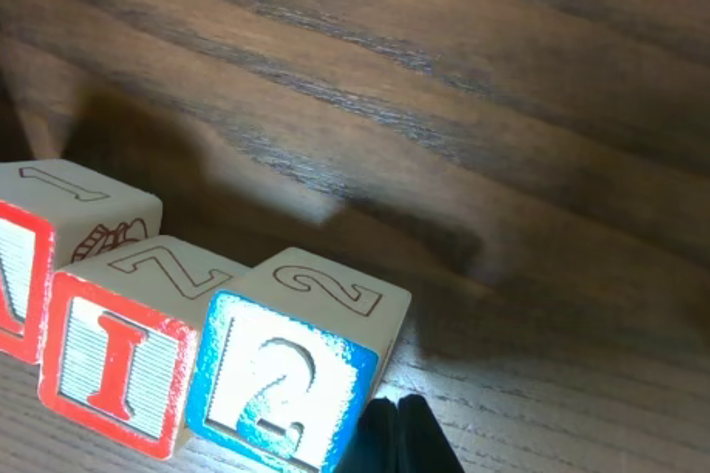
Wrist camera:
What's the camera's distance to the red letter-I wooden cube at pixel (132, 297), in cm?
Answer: Relative to the camera, the red letter-I wooden cube at pixel (132, 297) sits at a depth of 8.8 cm.
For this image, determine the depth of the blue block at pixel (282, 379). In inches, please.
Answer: The blue block at pixel (282, 379) has a depth from the camera of 3.3 in.
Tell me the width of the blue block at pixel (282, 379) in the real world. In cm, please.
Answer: Edge to edge, the blue block at pixel (282, 379) spans 2.9 cm.
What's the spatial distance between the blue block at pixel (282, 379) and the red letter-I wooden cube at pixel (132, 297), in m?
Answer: A straight line from the blue block at pixel (282, 379) to the red letter-I wooden cube at pixel (132, 297) would be 0.031 m long.
